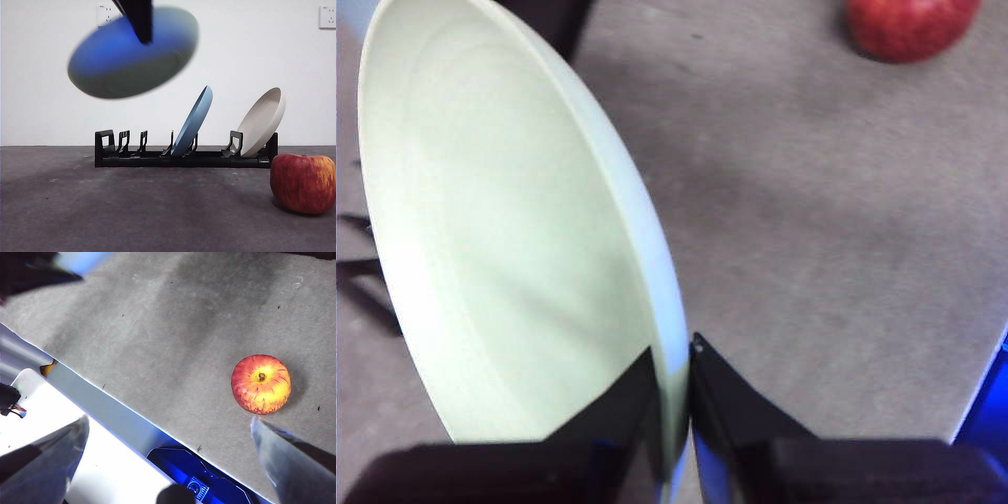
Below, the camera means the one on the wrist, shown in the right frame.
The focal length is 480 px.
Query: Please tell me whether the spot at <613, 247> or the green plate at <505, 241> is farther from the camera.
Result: green plate at <505, 241>
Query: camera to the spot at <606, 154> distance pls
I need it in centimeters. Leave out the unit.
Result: 9.5
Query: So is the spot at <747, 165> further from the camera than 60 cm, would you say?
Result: Nope
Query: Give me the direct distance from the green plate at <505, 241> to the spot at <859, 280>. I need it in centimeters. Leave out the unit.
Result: 21.0
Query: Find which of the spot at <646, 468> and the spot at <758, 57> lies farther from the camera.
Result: spot at <758, 57>
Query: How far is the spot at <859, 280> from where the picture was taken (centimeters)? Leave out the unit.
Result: 29.5
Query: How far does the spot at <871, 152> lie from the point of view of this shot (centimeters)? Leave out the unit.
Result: 29.3
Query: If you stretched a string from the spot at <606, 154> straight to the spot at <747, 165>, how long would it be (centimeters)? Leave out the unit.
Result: 24.2
